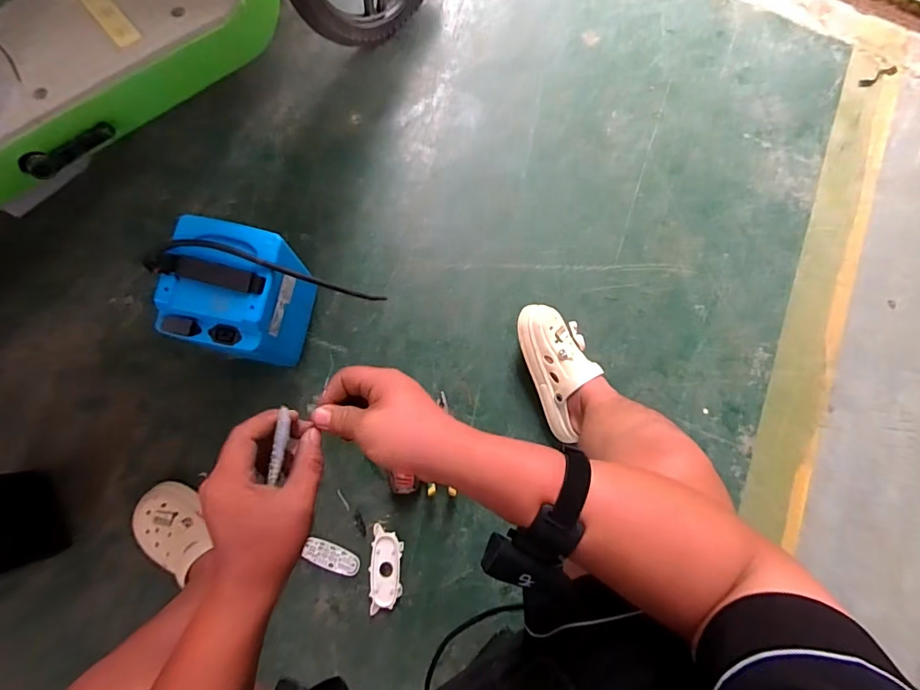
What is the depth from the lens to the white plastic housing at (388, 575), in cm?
88.4
